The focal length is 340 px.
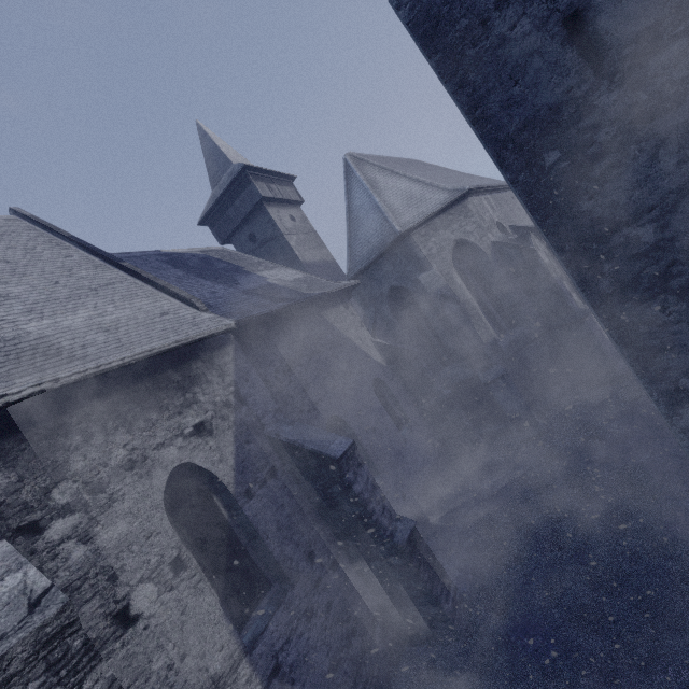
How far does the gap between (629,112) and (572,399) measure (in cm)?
910

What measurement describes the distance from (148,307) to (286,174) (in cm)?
1498

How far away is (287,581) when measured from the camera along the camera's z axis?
18.8 ft

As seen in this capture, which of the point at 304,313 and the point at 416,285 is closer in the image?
the point at 304,313

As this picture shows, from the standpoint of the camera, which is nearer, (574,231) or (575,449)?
(574,231)

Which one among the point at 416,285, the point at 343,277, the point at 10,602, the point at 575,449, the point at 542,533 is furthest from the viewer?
the point at 343,277

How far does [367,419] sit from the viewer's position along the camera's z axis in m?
9.97

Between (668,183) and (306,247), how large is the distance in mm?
15521

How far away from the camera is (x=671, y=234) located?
418 centimetres

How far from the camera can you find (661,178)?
4.09 metres

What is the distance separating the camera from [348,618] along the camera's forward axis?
6125 millimetres

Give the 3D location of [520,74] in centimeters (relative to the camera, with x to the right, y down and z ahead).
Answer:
(227, -347, 444)

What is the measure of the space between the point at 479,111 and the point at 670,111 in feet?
6.87

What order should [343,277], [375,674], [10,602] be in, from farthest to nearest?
[343,277] → [375,674] → [10,602]

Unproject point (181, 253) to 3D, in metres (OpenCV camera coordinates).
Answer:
(-5.83, -3.25, 12.31)

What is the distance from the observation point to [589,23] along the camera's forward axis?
4023 mm

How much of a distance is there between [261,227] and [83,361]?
14.1 m

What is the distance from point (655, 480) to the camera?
22.3ft

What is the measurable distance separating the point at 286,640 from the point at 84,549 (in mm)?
3222

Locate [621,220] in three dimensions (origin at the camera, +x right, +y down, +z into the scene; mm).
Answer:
(3505, -1572, 4355)

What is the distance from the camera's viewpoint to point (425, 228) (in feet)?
37.5

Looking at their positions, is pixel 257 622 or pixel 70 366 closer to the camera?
pixel 70 366

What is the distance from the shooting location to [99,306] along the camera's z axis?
254 inches
